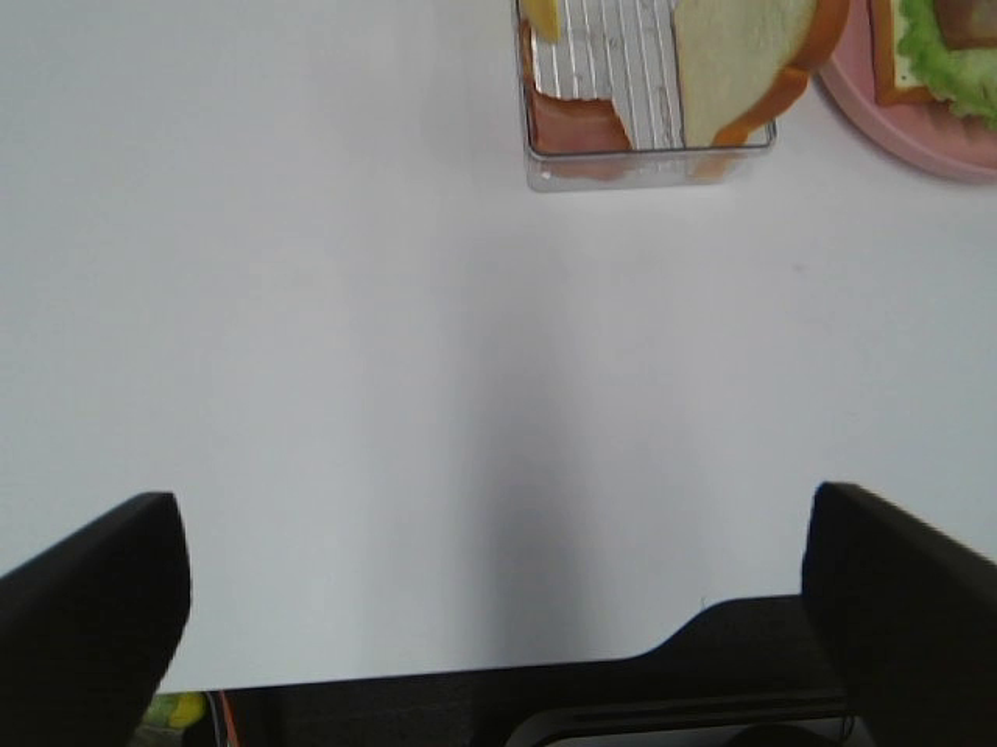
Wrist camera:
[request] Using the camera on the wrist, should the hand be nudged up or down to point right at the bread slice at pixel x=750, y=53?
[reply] That's a move up.
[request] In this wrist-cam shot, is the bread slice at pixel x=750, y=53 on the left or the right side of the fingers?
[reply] Going by the photo, right.
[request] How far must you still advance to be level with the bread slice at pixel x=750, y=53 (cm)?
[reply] Estimated 30.7 centimetres.
